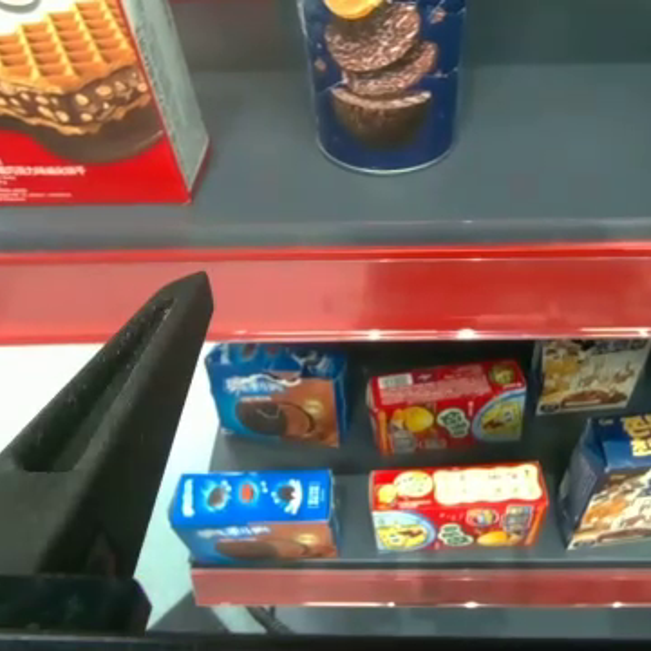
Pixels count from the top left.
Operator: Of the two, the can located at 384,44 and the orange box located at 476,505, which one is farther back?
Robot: the orange box
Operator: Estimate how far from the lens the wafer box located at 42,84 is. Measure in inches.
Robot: roughly 8.9 in
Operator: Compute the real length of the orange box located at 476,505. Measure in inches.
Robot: roughly 6.1 in
